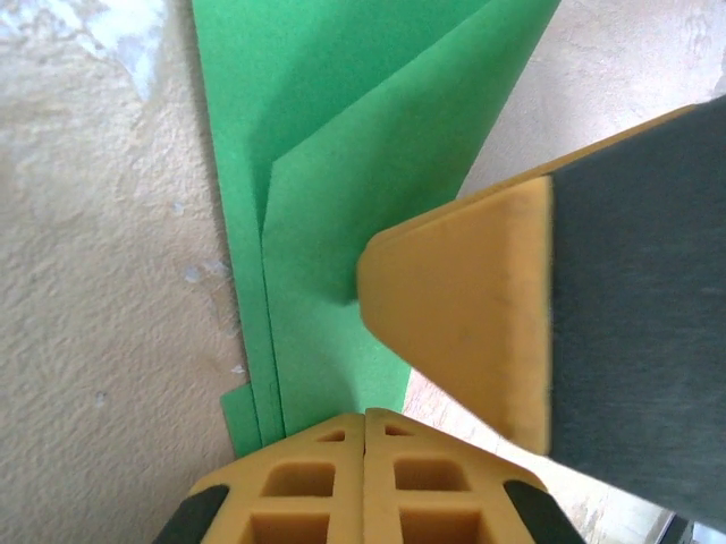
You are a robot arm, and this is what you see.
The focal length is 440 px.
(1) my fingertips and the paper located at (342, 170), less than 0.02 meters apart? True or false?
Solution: false
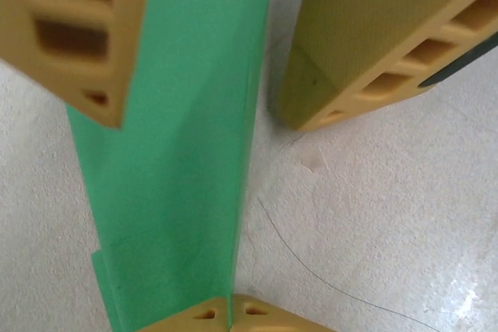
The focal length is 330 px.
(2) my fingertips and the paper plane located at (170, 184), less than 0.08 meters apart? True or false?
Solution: true
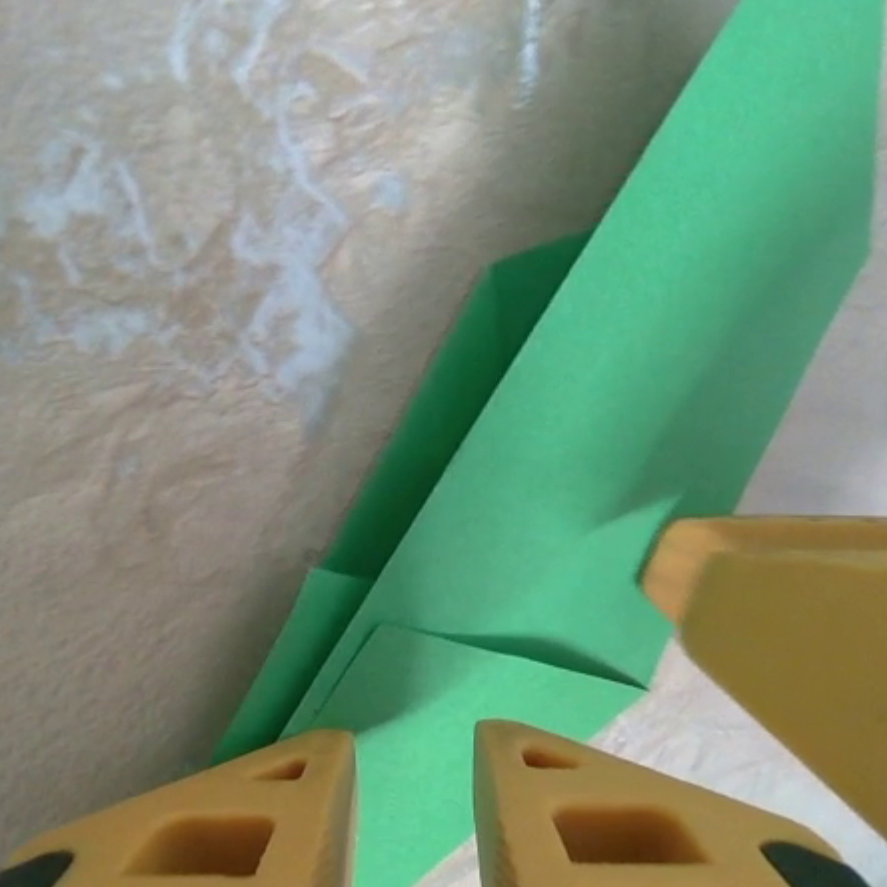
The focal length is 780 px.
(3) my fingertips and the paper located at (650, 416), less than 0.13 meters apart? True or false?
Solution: true
